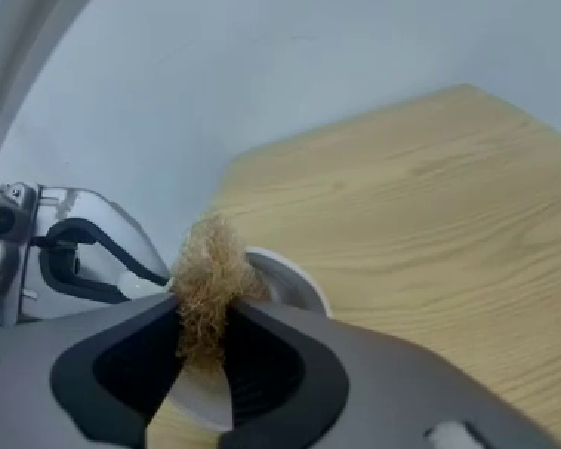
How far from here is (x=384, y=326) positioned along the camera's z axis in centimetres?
18.8

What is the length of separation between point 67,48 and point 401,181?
0.847 m

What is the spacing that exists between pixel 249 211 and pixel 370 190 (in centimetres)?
17.9

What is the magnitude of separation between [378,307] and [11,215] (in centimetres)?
28.5

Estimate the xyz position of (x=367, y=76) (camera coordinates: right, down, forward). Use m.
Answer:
(0.206, -0.300, 0.429)

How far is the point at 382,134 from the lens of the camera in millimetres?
388

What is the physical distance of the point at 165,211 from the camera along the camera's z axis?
741mm

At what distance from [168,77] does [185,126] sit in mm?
137

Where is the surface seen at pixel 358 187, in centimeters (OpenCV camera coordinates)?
(10.8, -4.7, 31.3)

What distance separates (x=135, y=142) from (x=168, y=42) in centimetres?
32.2

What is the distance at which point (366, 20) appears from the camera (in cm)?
34.7

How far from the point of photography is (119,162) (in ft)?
1.948

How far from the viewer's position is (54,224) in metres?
0.097

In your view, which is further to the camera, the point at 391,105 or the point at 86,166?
the point at 86,166

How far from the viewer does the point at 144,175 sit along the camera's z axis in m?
0.630

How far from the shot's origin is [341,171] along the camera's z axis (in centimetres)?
35.3

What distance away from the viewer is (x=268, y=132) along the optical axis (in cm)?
52.7

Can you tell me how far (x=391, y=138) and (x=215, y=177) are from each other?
45.7 cm

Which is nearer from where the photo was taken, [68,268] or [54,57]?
[68,268]

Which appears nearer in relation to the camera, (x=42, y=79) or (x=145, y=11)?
(x=145, y=11)

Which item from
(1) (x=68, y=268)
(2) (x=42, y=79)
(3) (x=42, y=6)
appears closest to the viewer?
(1) (x=68, y=268)

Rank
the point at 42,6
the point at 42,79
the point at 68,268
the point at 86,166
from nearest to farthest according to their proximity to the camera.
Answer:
the point at 68,268 → the point at 42,6 → the point at 42,79 → the point at 86,166

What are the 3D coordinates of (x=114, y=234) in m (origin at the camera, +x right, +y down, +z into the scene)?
(-0.105, 0.011, 0.118)
